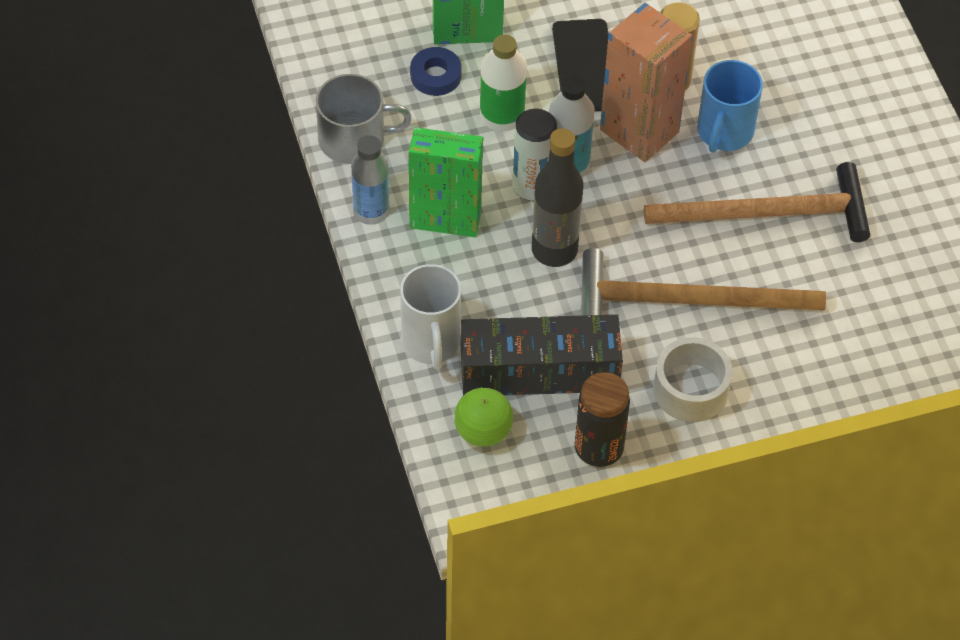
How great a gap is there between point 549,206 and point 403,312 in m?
0.226

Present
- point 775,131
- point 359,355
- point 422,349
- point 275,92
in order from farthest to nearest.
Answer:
point 275,92 > point 359,355 > point 775,131 > point 422,349

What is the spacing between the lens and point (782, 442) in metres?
2.787

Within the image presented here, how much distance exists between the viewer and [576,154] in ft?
10.535

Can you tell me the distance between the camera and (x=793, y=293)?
10.289 feet

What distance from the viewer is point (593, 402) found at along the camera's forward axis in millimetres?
2920

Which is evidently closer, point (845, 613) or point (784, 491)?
point (784, 491)

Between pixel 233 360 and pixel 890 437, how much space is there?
1569 millimetres

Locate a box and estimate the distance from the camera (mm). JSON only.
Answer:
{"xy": [538, 353], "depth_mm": 3025}

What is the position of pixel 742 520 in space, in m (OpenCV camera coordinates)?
(0.306, 0.233, 2.898)

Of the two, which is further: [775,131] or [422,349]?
[775,131]

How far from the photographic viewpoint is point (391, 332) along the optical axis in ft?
10.250

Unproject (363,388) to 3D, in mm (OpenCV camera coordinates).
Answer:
(-192, 113, 4109)

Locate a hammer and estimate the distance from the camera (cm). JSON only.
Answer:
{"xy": [776, 206], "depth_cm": 321.3}

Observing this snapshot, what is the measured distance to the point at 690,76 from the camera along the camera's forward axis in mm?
3325

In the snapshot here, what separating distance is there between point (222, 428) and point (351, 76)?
98.4 cm

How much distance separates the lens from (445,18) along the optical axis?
131.38 inches

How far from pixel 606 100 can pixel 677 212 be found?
6.99 inches

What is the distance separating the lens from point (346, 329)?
13.688ft
